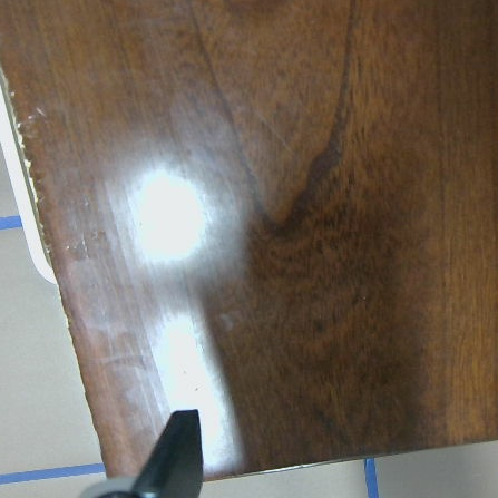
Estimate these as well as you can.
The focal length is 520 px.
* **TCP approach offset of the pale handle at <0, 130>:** 26.5 centimeters
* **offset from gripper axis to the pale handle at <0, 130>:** 26.7 centimeters left, 11.0 centimeters up
